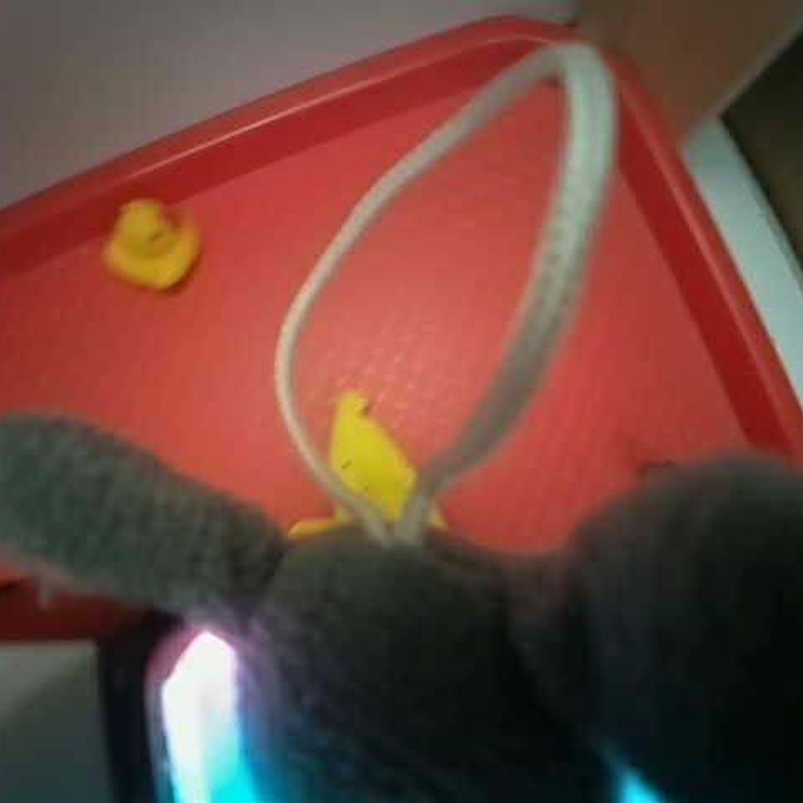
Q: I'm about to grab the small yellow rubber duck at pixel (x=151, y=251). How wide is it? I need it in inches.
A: 1.2 in
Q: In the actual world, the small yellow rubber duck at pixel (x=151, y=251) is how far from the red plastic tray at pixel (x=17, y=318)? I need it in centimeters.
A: 6.3 cm
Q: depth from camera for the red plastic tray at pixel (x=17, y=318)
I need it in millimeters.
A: 210 mm
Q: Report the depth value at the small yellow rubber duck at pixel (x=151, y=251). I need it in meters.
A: 0.204 m
